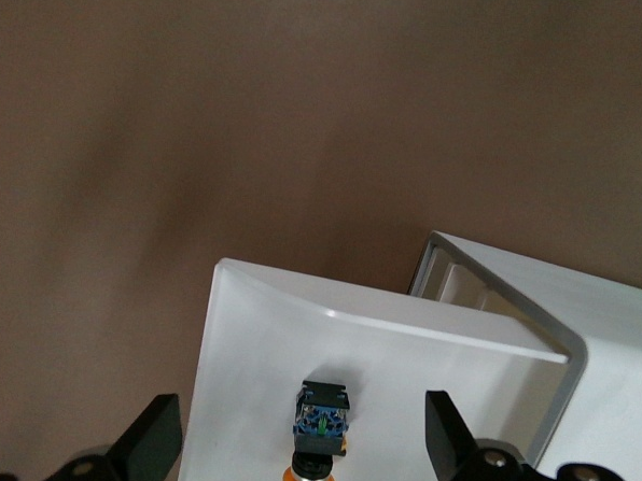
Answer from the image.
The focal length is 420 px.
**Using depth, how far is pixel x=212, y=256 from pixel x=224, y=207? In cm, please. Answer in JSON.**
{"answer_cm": 6.2}

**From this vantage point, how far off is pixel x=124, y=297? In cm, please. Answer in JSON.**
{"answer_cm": 50.3}

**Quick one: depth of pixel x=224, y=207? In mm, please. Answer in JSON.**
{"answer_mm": 481}

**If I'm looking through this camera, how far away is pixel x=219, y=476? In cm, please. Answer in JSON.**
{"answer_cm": 31.8}

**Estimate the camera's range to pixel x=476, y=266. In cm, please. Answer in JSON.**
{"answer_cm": 37.6}

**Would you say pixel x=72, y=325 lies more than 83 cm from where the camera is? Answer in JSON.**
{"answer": false}

